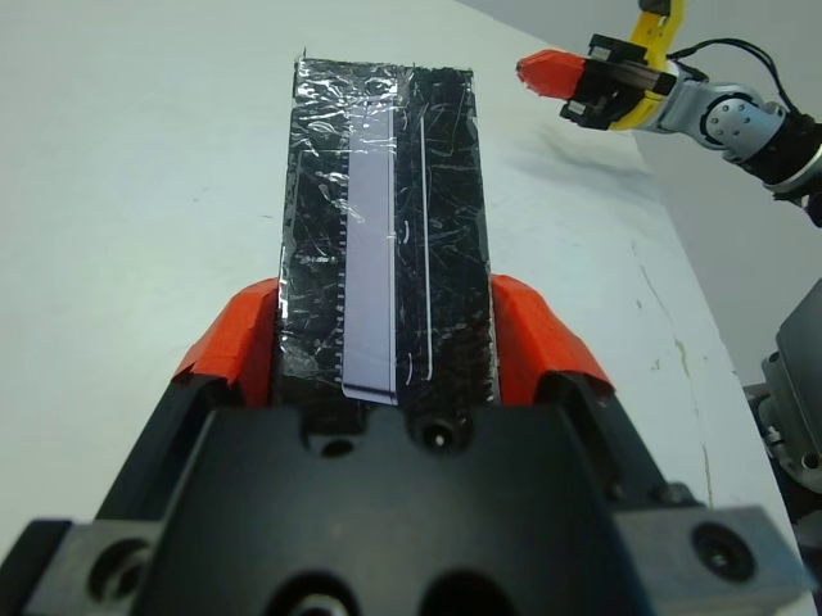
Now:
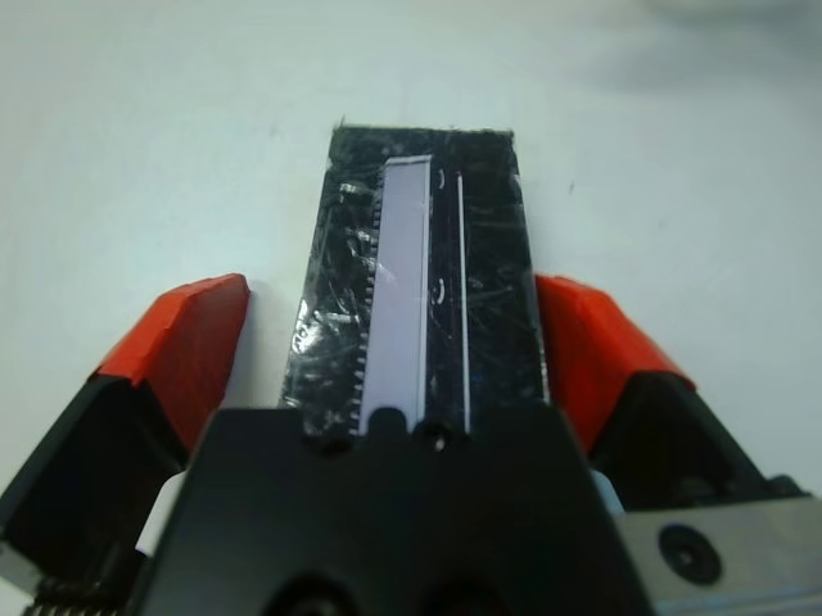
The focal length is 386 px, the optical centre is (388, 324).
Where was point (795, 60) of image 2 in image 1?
[622, 203]
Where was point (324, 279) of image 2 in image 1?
moved
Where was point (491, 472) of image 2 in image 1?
on the gripper
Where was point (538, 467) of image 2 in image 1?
on the gripper
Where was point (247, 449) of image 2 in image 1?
on the gripper
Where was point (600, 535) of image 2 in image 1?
on the gripper
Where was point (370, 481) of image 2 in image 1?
on the gripper
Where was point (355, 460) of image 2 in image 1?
on the gripper
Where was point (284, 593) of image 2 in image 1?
on the gripper
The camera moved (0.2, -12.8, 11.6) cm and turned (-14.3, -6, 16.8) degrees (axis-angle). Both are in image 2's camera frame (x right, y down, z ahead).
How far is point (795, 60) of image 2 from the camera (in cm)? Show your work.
In image 1: (622, 203)
Lens distortion: too large to triangulate
Depth ≈ 17.0 cm
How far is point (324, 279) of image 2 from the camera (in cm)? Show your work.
In image 1: it moved, so can't triangulate
Depth ≈ 10.1 cm
